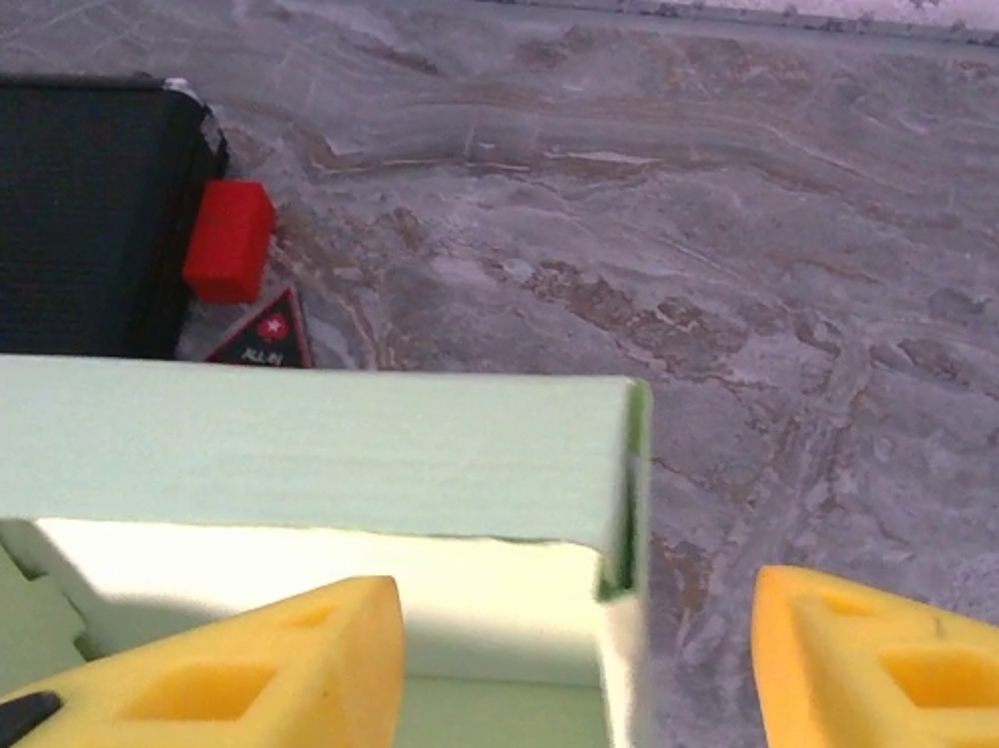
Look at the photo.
Prompt: From the wrist camera's view, which side of the small red block at pixel 235,217 faces away from the gripper: right or left?
A. right
B. left
Response: B

Prompt: From the middle of the image, which direction, left or right, should a sideways sweep go so that it meets the small red block at pixel 235,217 on its way to the border?
A. right
B. left
Response: B

